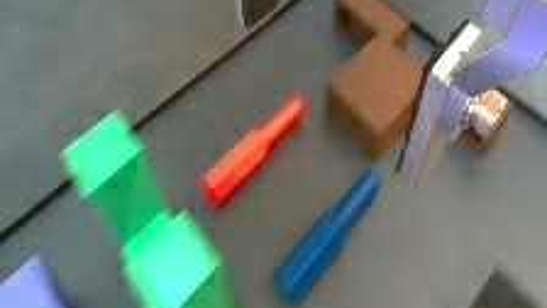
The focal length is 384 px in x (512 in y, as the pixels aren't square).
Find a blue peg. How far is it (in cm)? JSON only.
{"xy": [325, 238], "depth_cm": 26.9}
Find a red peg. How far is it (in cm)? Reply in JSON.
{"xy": [252, 152], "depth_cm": 30.7}
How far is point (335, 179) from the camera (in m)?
0.316
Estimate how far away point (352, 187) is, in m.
0.295
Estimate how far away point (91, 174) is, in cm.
19.7
